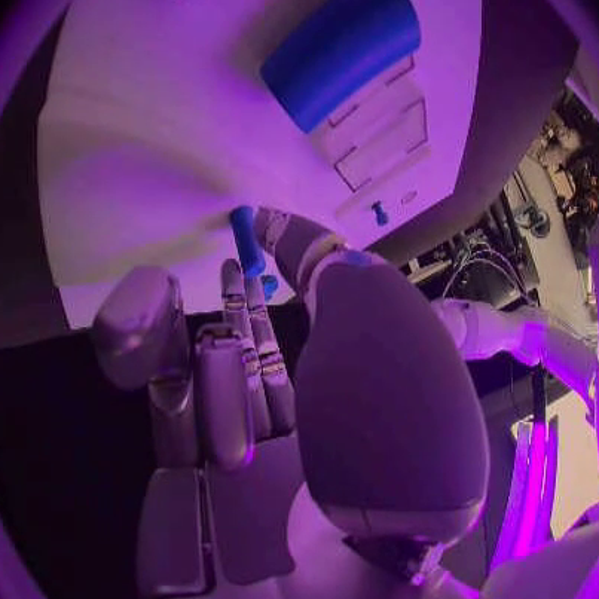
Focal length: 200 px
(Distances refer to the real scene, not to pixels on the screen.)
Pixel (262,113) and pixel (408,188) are 0.177 m apart.
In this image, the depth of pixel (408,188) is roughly 0.195 m.
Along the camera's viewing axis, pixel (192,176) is 0.100 m out.
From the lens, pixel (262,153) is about 0.111 m away.
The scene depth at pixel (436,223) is 0.375 m.
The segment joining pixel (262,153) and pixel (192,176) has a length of 0.043 m.
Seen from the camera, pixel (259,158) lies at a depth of 0.113 m.
